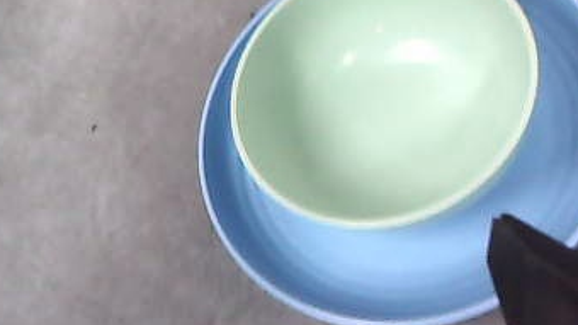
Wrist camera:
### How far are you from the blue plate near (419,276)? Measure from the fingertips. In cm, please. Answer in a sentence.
The gap from the gripper tips to the blue plate near (419,276) is around 24.5 centimetres.

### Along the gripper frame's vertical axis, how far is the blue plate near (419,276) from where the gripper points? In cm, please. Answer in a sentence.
The up/down offset of the blue plate near (419,276) from the tool axis, in the gripper's frame, is 14.1 centimetres down.

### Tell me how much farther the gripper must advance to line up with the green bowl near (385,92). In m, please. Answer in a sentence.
Along the gripper's pointing direction, the green bowl near (385,92) lies ahead of the fingertips by 0.259 metres.

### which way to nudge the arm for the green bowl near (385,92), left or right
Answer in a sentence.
To reach the green bowl near (385,92), the hand has to go right.

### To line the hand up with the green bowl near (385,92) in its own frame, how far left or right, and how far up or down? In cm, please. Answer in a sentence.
The alignment correction needed for the green bowl near (385,92) in the gripper frame is 9.2 centimetres right and 8.9 centimetres down.

